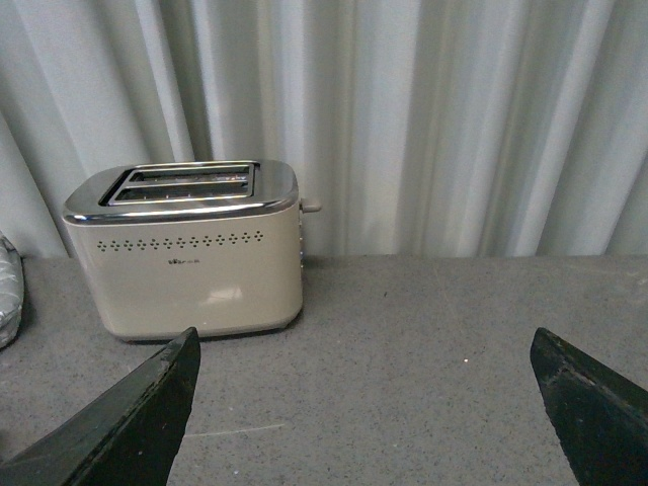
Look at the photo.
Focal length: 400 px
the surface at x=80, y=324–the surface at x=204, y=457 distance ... 0.283 m
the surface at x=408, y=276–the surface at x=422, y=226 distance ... 0.118 m
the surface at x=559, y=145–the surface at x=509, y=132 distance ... 0.072 m
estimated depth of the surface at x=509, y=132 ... 0.602 m
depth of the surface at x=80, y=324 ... 0.531 m
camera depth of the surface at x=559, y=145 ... 0.585 m
